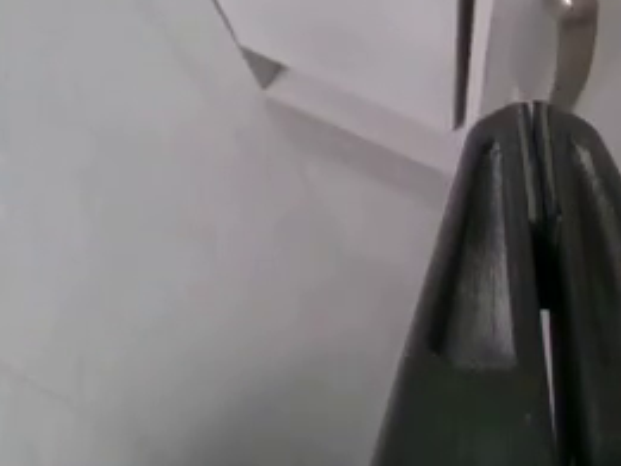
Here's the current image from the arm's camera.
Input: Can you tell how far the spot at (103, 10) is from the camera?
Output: Depth: 108.7 centimetres.
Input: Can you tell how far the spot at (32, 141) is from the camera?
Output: Depth: 104.7 centimetres.
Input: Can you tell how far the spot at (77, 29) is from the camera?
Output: Depth: 108.5 centimetres.
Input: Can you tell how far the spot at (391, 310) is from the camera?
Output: Depth: 92.1 centimetres.
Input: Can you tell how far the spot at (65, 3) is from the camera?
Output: Depth: 110.1 centimetres.
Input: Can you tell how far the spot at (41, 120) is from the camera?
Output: Depth: 105.4 centimetres.
